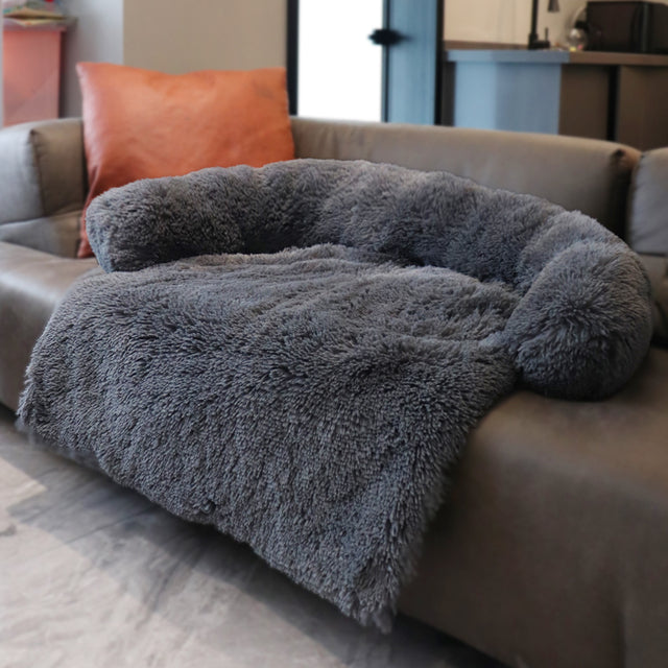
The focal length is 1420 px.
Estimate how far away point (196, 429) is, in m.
2.276
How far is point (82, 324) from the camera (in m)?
2.483
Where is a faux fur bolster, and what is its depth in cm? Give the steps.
Pixel: (409, 227)
Opposite edges: (100, 197), (647, 306)
Apparent span = √((647 - 100)² + (306 - 197)²) = 558 px
True span ≈ 105.3 cm
Depth = focal length · true span / apparent span = 1420 · 105.3 / 558 = 268.0 cm
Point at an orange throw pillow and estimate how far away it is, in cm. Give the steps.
Pixel: (179, 123)
Opposite edges: (85, 136), (287, 109)
Apparent span = √((287 - 85)² + (136 - 109)²) = 204 px
True span ≈ 44.4 cm
Depth = focal length · true span / apparent span = 1420 · 44.4 / 204 = 309.1 cm
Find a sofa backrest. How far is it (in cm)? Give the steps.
Pixel: (490, 159)
Opposite edges: (292, 127), (627, 181)
Apparent span = √((627 - 292)² + (181 - 127)²) = 339 px
True span ≈ 66.6 cm
Depth = focal length · true span / apparent span = 1420 · 66.6 / 339 = 279.0 cm
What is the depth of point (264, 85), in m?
3.222
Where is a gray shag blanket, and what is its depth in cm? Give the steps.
Pixel: (321, 353)
Opposite edges: (24, 400), (645, 301)
Apparent span = √((645 - 24)² + (400 - 301)²) = 629 px
True span ≈ 102.6 cm
Depth = focal length · true span / apparent span = 1420 · 102.6 / 629 = 231.6 cm
